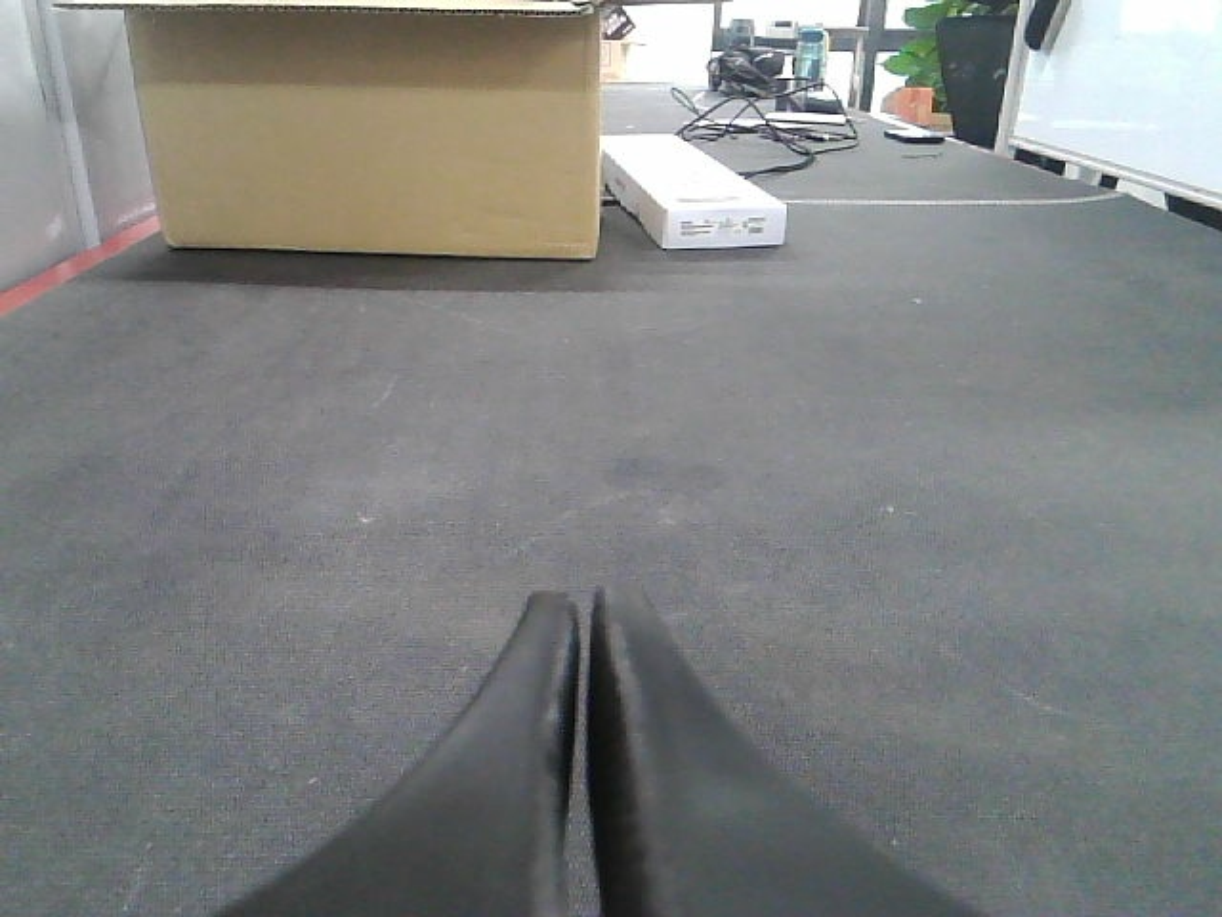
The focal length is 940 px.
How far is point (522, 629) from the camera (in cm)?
10.2
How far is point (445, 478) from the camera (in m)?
0.535
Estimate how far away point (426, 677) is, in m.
0.378
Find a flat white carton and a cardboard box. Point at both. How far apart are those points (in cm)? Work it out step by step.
Flat white carton: at (692, 190), depth: about 112.2 cm
Cardboard box: at (373, 134), depth: about 94.1 cm
Offset across the image: about 33.6 cm
Depth offset = 112.2 - 94.1 = 18.1 cm
Straight-line distance = sqrt(offset across the image^2 + depth offset^2) = sqrt(33.6^2 + 18.1^2) = 38.2 cm
